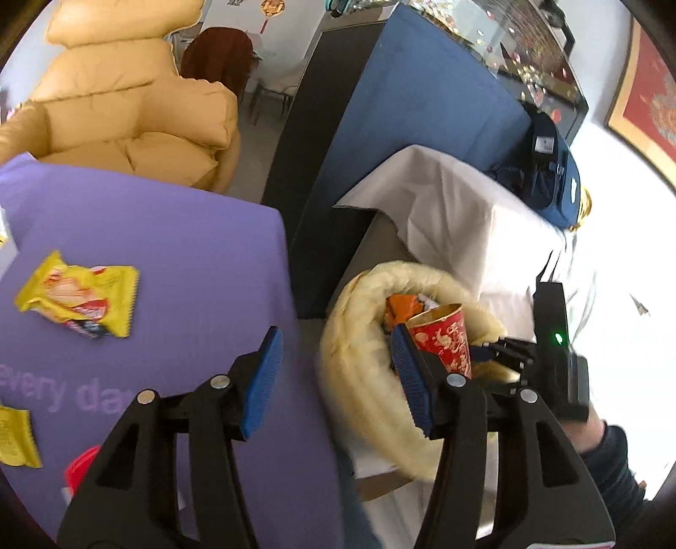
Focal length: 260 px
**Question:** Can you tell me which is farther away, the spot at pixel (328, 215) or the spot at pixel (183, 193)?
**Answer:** The spot at pixel (328, 215)

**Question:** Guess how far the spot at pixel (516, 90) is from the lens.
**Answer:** 50.8 cm

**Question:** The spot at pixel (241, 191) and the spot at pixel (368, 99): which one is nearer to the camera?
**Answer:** The spot at pixel (368, 99)

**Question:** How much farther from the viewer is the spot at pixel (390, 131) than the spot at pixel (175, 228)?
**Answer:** 22.0 cm

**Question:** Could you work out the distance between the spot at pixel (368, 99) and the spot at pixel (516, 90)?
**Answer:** 56.6 cm

